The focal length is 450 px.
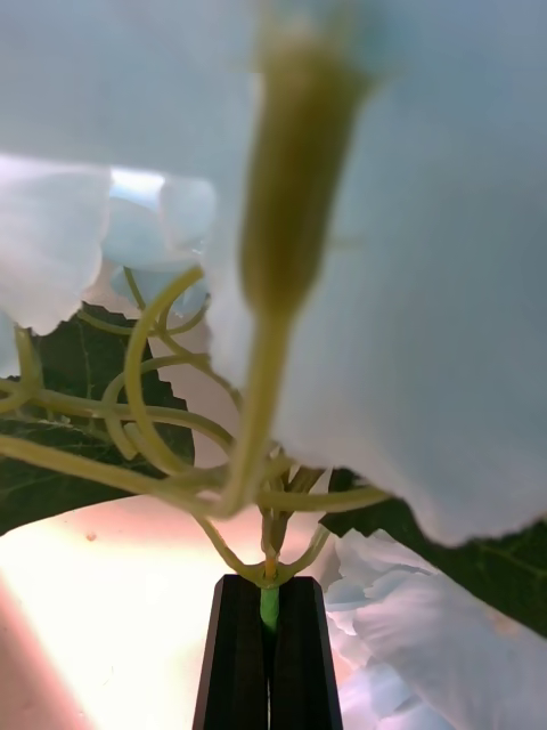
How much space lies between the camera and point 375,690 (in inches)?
5.04

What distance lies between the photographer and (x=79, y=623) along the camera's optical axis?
126 mm

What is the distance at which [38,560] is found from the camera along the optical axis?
0.12 metres

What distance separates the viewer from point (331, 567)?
0.420 feet

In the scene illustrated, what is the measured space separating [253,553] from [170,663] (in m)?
0.04

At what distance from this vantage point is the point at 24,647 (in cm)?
12.5

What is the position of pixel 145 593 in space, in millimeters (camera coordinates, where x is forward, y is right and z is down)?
(125, -36, 65)

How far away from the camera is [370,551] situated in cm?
12.5

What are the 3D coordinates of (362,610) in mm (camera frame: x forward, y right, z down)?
(126, 26, 70)

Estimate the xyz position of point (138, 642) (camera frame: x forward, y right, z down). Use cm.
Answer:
(12.7, -3.8, 8.0)

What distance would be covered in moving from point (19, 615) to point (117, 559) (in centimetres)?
3.2

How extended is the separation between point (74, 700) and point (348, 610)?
83 mm

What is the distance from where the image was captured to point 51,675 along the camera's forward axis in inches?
4.99

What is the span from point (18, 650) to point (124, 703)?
0.03 m

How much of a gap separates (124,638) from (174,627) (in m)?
0.01

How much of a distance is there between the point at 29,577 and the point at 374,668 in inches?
4.01

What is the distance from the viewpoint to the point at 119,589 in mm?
125

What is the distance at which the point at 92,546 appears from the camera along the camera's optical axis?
12.3 centimetres
